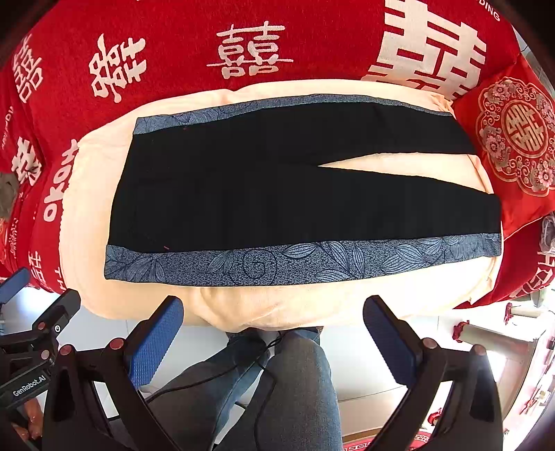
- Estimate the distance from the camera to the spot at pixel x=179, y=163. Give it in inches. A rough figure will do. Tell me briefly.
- 14 inches or so.
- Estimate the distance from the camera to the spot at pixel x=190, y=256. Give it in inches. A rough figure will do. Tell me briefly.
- 13 inches or so.
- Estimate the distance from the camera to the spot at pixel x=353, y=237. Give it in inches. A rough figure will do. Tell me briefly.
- 12 inches or so.
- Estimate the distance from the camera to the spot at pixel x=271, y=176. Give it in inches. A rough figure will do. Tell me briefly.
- 13 inches or so.
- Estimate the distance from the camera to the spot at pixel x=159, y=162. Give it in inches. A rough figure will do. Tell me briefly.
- 15 inches or so.
